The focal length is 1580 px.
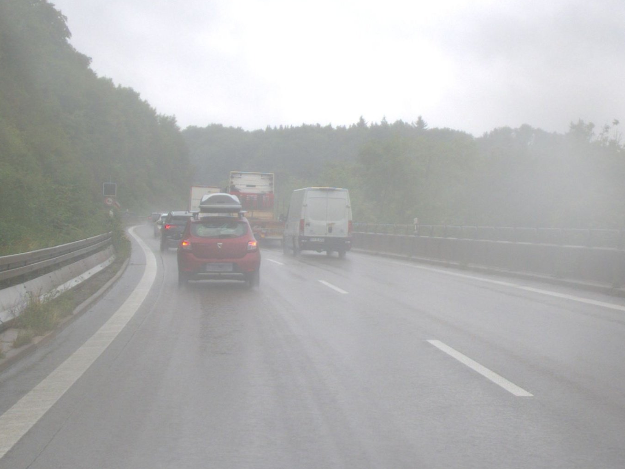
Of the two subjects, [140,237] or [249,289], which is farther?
[140,237]

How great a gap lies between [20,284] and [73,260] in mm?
9186

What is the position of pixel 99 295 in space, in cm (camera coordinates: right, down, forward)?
(-365, 104, 2702)

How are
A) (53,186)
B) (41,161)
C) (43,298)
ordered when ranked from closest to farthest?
(43,298) < (53,186) < (41,161)

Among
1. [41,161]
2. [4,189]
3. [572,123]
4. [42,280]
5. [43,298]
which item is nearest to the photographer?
[43,298]

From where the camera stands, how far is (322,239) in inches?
2244

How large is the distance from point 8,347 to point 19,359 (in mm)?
184

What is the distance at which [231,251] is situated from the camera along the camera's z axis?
31891 millimetres

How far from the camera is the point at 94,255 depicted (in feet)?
117

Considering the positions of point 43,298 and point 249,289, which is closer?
point 43,298

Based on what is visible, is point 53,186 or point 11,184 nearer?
point 11,184

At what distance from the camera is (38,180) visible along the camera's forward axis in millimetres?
49199

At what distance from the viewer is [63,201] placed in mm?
52542

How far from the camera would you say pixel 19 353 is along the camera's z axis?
15983mm

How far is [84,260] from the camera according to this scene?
31344 mm

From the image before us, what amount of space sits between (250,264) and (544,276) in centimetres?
911

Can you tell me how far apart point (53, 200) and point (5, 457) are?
40.0m

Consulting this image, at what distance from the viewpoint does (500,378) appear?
14.8m

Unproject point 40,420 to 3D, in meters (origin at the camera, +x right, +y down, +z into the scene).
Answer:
(-2.02, 1.37, 11.67)

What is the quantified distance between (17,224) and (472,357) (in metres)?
19.5

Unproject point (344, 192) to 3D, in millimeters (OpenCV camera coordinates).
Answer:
(1145, -1526, 57033)

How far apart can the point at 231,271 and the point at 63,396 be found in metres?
18.7

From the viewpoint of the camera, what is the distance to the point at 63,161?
62.5 m
